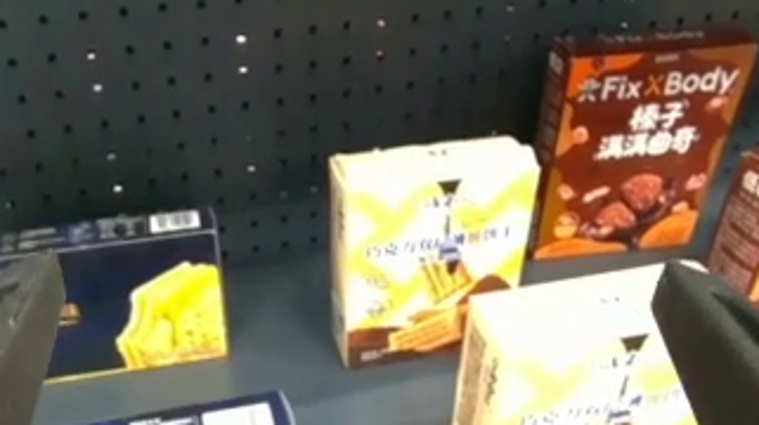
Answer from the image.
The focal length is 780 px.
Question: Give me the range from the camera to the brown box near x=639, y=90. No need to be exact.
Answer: 0.56 metres.

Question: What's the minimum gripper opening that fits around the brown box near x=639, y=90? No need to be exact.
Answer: 0.15 metres.

